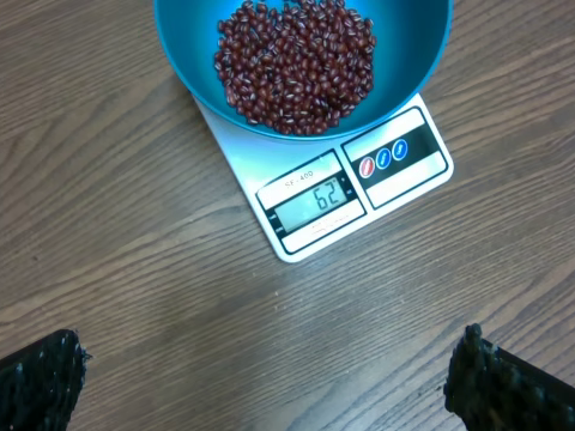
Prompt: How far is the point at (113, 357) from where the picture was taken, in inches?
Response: 11.5 inches.

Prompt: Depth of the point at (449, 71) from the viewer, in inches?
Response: 12.8 inches.

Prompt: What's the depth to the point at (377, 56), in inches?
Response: 11.0 inches.

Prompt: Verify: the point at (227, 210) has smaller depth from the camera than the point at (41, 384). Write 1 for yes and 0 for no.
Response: 0

